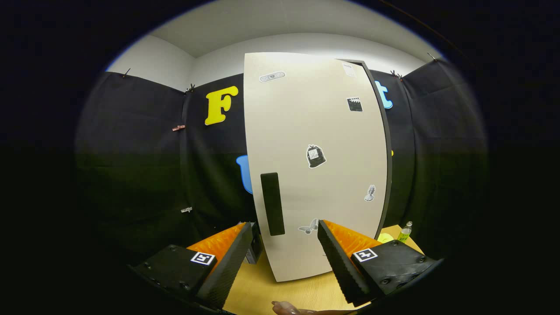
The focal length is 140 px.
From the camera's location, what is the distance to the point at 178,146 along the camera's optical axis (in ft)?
2.607

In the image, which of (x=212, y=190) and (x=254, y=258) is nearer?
(x=254, y=258)

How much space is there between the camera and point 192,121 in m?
0.816

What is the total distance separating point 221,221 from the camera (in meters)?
0.858

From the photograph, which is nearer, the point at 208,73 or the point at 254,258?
the point at 254,258

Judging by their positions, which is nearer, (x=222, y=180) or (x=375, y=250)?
(x=375, y=250)

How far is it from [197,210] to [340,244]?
103.4cm

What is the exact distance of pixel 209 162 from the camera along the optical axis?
2.724 feet

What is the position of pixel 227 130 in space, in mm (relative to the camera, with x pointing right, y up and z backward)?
(-339, 226, -800)

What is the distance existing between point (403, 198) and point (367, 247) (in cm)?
114.4

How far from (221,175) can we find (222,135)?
285 mm

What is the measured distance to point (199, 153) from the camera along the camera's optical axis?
81.6 cm

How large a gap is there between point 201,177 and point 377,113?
98.8cm

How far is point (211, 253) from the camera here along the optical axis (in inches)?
3.03

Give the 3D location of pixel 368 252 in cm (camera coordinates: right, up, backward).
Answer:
(5.6, -6.7, -6.4)

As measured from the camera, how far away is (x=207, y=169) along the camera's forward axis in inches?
32.60

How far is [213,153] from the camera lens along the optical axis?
0.826 meters
